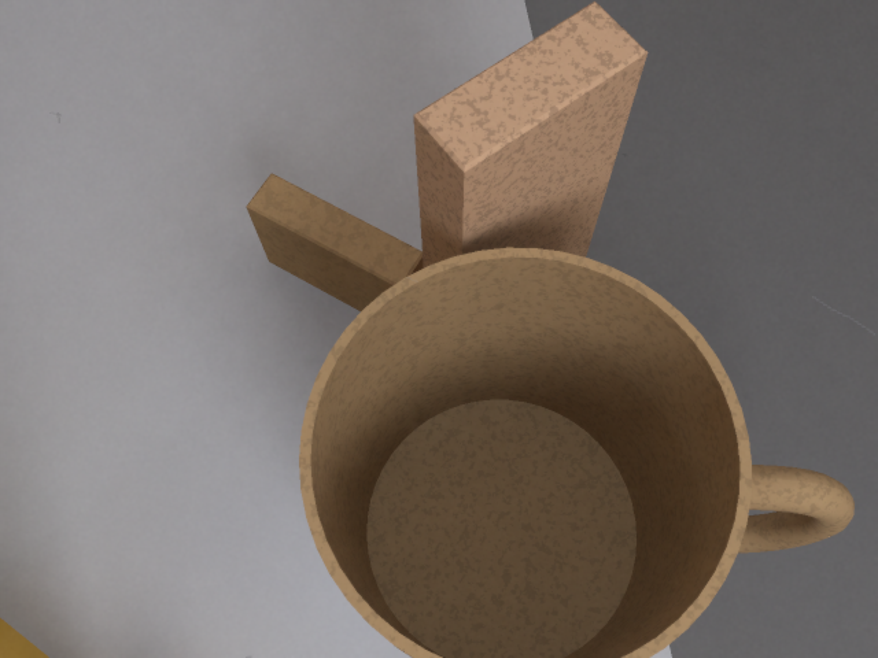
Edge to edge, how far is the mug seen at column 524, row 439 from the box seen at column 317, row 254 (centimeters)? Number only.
2.7
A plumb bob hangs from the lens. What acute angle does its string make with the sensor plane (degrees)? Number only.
68
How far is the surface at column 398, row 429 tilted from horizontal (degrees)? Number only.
86
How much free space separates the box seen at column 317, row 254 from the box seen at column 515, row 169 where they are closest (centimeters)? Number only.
0.7
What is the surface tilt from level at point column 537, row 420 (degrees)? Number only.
0
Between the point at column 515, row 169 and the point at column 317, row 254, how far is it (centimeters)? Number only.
10.5
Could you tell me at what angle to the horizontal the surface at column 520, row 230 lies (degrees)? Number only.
90
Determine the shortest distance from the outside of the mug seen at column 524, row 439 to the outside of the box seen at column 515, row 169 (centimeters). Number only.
0.4
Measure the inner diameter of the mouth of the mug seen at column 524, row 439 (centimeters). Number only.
8.8
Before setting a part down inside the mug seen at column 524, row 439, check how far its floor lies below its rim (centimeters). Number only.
9.4
